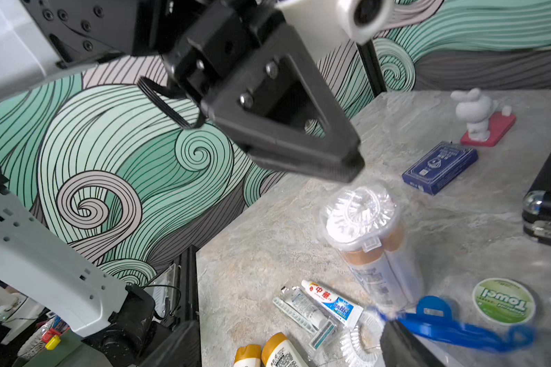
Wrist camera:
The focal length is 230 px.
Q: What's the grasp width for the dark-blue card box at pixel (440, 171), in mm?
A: 63 mm
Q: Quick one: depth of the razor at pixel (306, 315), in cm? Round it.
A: 33 cm
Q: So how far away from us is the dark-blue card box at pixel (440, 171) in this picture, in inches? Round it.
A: 15 in
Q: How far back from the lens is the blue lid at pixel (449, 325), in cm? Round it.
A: 23 cm
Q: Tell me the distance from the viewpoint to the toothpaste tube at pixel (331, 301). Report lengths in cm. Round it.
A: 32 cm
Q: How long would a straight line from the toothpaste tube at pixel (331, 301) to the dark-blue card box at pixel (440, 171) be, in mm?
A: 255 mm
